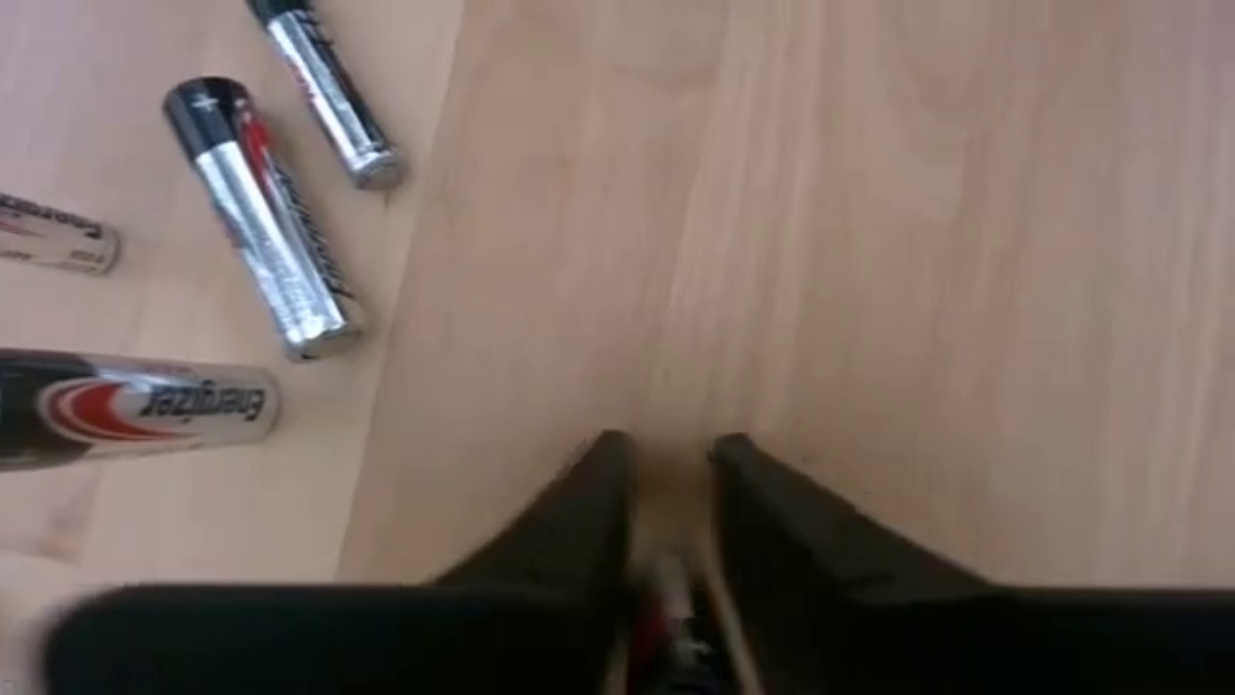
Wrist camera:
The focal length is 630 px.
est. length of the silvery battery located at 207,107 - 4.4 centimetres
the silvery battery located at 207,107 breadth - 1.1 centimetres
